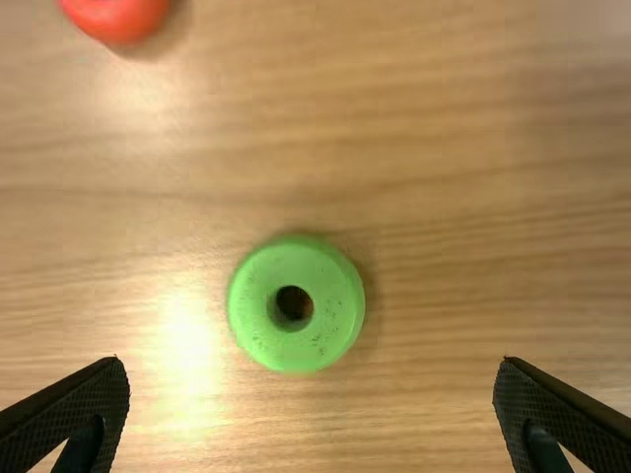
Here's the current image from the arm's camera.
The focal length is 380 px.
Between the spot at pixel (440, 379) and the spot at pixel (373, 383), how far is it in inches? Round it.
1 in
What's the depth of the spot at pixel (131, 199) in this frame in inches? Round it.
7 in
Distance, the spot at pixel (508, 54) to the spot at pixel (131, 199) in inches? Round it.
7 in
Distance between the spot at pixel (387, 86) and the spot at pixel (128, 173) please
Use inches. Round it.
5 in
camera to the spot at pixel (508, 54) distance pls
Use inches. Round it.
6 in
How far does the camera sit from the spot at pixel (128, 173) in inches? Round it.
7 in
Can you tell how far the spot at pixel (239, 141) is from the camera in inches? Round it.
6 in
What's the depth to the spot at pixel (373, 383) in inches? Round it.
6 in
